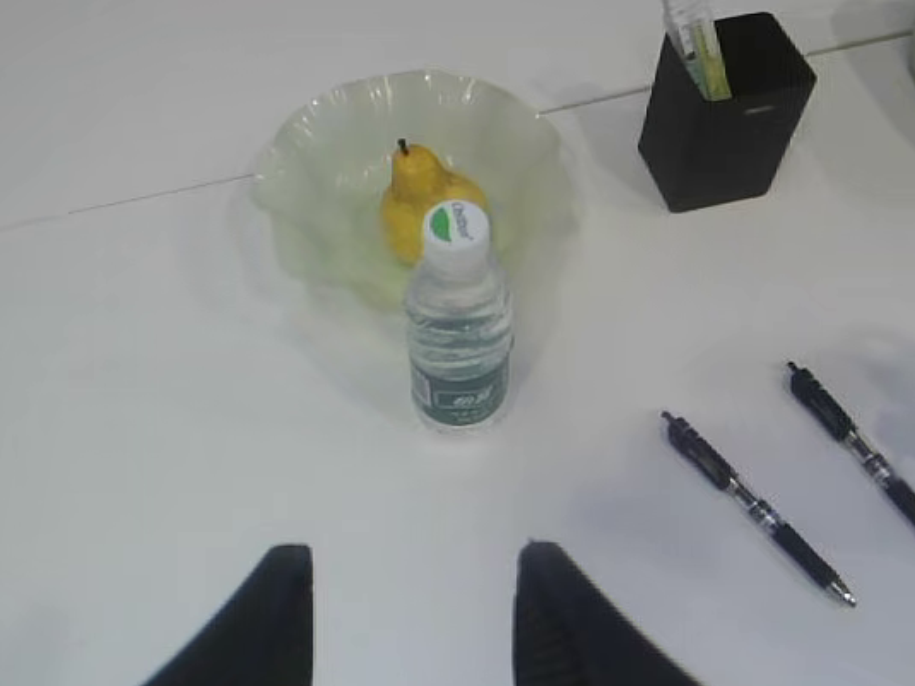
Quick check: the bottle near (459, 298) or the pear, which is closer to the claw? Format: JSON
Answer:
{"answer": "bottle"}
